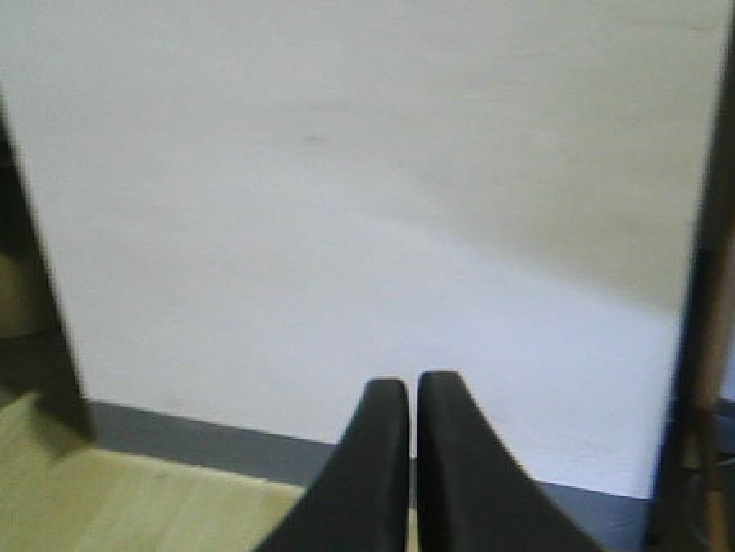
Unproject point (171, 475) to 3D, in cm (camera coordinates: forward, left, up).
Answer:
(137.1, 31.7, -32.3)

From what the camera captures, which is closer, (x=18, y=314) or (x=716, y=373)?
(x=716, y=373)

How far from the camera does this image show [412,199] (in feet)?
3.220

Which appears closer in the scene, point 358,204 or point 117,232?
point 358,204

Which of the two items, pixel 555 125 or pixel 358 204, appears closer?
pixel 555 125

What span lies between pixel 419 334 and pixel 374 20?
0.421m

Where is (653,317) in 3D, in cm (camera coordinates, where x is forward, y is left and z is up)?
(97.2, -34.5, -5.1)

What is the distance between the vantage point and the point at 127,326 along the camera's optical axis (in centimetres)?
125.4

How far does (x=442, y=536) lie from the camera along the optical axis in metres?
0.088

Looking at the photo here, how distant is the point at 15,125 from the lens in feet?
3.622

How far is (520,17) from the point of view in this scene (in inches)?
32.49

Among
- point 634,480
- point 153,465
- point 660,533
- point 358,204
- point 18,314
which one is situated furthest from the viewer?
point 18,314

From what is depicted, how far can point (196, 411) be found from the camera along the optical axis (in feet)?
4.322

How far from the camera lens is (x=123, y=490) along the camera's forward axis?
1.353 metres

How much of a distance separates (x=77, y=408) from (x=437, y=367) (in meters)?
0.744

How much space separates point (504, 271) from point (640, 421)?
277 mm

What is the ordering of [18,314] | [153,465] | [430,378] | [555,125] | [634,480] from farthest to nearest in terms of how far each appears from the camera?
[18,314], [153,465], [634,480], [555,125], [430,378]

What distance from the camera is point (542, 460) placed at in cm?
115.0

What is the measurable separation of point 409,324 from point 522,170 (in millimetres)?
278

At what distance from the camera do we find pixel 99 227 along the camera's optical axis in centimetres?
116.2

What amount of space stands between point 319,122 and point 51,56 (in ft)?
1.153

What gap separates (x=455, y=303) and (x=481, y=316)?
0.124 feet

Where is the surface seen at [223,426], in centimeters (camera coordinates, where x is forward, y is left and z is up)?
(131.3, 22.4, -23.5)
